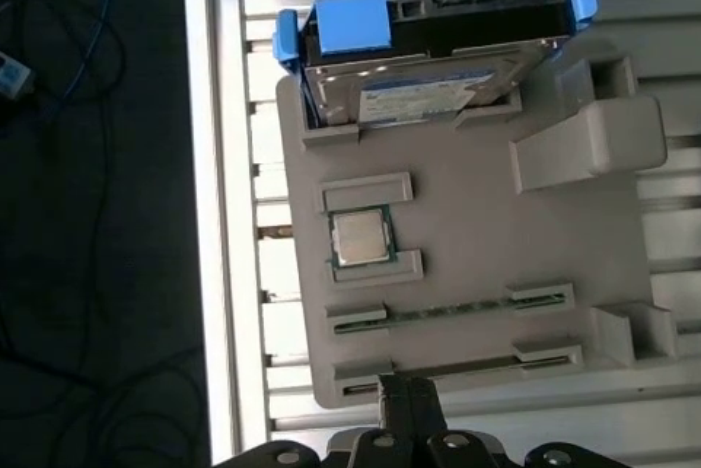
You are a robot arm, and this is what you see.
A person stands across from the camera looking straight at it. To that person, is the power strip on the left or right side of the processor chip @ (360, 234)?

right

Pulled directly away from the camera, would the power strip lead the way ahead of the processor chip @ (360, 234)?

yes

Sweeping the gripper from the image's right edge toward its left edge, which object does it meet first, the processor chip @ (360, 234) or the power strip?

the processor chip

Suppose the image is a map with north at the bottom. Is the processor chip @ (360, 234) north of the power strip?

yes

